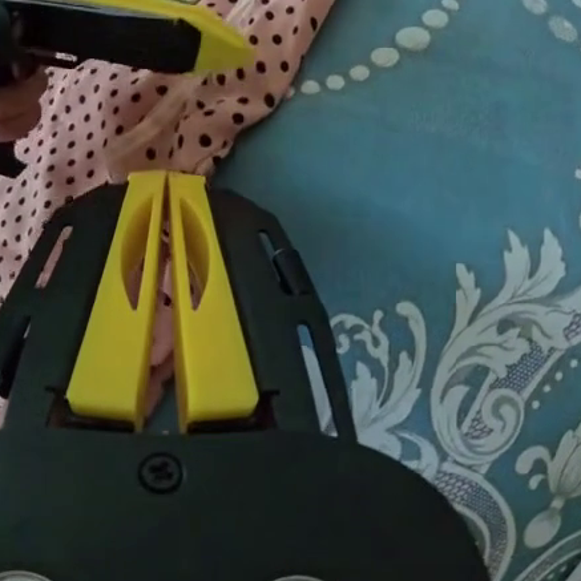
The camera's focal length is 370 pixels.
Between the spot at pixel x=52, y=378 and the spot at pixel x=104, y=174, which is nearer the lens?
The spot at pixel x=52, y=378
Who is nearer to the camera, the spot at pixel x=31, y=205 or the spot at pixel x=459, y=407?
The spot at pixel x=459, y=407
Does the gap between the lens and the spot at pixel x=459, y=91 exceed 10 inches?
No
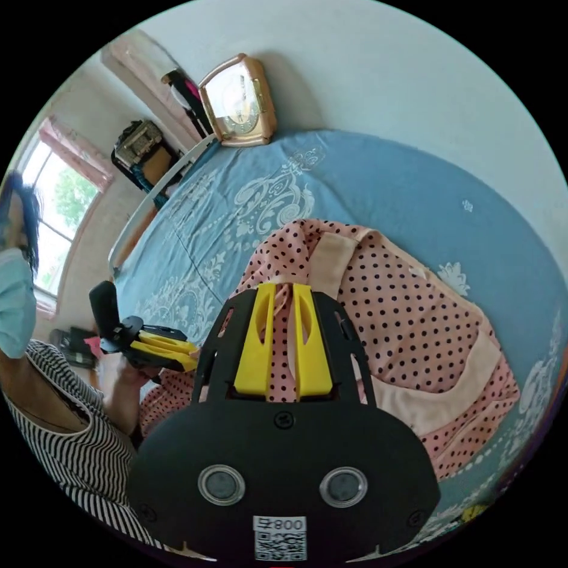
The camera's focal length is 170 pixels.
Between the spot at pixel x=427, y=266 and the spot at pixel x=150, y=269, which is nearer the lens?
The spot at pixel x=427, y=266
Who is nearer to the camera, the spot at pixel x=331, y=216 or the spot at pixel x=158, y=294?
The spot at pixel x=331, y=216
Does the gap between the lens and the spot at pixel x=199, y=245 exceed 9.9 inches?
Yes
